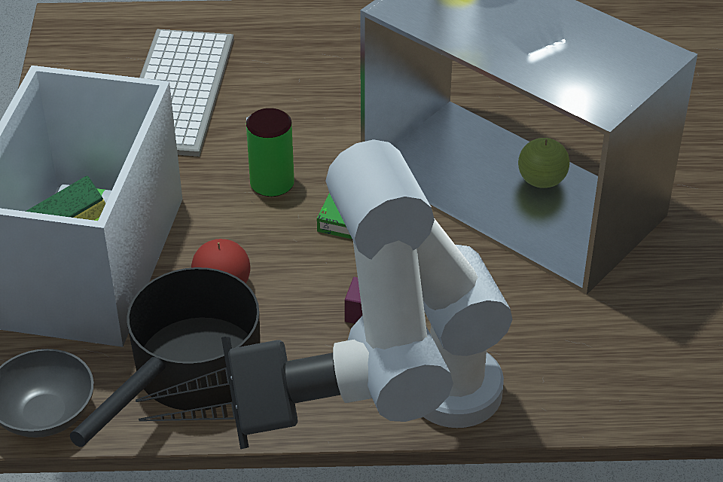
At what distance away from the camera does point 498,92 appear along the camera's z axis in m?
2.449

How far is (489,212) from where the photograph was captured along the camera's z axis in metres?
2.233

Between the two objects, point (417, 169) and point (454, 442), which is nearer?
point (454, 442)

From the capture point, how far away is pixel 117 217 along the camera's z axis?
6.401 ft

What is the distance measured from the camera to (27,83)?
2.110 metres

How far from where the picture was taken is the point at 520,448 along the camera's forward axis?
1.929 m

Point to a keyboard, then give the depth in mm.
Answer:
(189, 79), 2446 mm

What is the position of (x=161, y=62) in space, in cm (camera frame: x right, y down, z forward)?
(-32.4, -29.0, 247.9)

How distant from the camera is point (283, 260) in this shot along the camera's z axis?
2173 mm

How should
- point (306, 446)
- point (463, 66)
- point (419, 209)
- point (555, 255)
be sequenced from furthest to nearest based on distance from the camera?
point (463, 66) > point (555, 255) > point (306, 446) > point (419, 209)

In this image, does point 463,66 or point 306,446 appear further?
point 463,66

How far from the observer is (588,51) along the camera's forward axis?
80.35 inches

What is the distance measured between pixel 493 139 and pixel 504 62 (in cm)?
33.7

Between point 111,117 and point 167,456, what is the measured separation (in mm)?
521

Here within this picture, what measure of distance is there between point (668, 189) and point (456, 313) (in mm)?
529

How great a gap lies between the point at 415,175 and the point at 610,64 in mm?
392

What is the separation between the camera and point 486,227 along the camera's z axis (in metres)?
2.209

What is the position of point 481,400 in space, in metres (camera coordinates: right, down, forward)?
(0.152, 0.202, 1.940)

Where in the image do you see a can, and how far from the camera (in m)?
[270,151], 2.204 m
